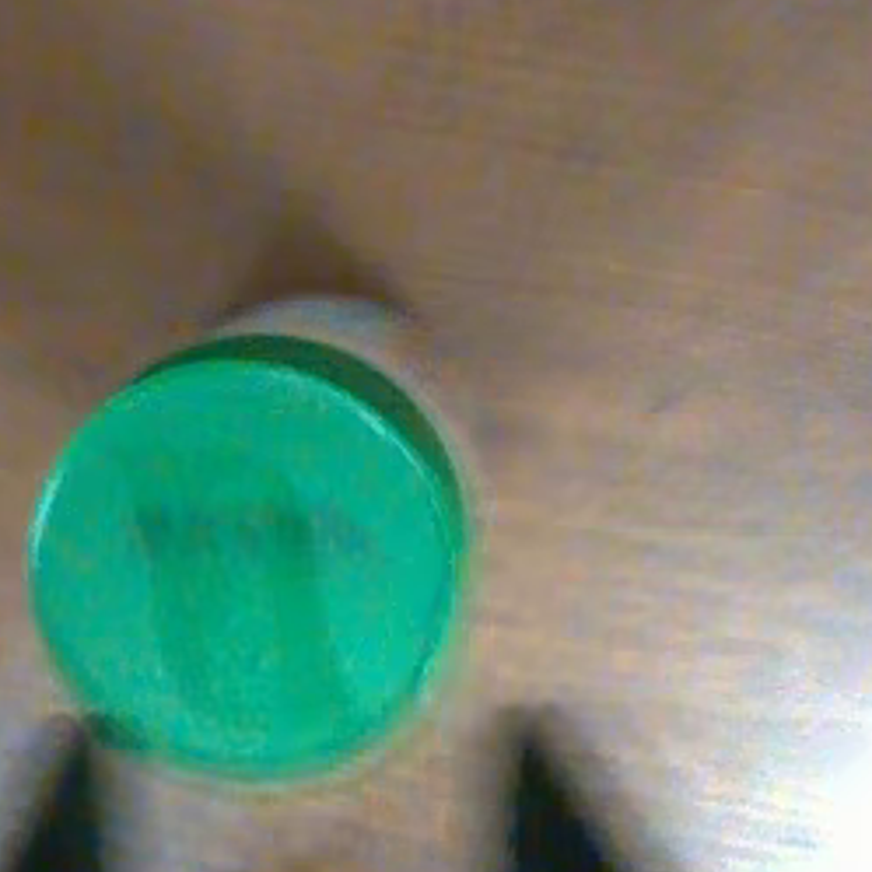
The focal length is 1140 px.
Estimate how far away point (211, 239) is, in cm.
24.4
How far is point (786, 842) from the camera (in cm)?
26.0
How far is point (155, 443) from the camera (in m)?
0.165
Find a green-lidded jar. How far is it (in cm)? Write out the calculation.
Location: (257, 527)
Edges: (165, 358), (362, 752)
Size in pixels = √((362 - 165)² + (752 - 358)²) = 441 px
True size ≈ 6.7 cm
Distance from the camera = focal length × true size / size in pixels = 1140 × 6.7 / 441 = 17.3 cm
